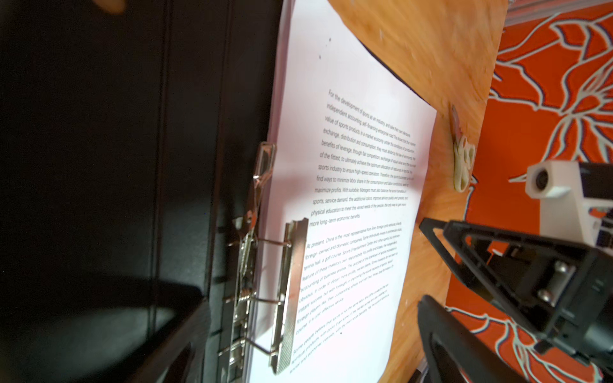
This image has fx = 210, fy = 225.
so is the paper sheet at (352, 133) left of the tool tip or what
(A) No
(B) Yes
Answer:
(A) No
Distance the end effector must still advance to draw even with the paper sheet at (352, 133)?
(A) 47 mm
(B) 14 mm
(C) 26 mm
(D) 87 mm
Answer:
(D) 87 mm
